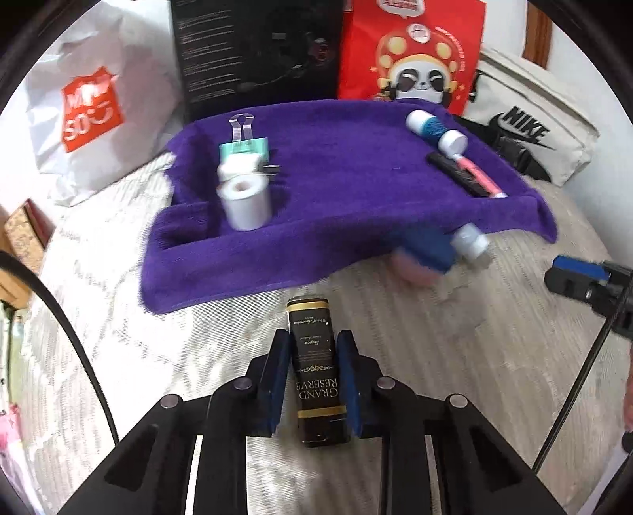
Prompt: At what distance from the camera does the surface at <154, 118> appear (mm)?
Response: Around 203 millimetres.

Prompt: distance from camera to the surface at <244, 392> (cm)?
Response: Around 7.3 centimetres.

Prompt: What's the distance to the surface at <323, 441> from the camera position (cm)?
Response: Around 9.3 centimetres.

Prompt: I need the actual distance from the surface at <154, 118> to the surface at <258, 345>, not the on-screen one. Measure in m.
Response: Around 0.290 metres.

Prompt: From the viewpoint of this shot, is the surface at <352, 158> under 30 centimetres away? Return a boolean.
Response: True

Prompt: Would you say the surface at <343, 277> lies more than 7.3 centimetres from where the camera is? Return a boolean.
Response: True

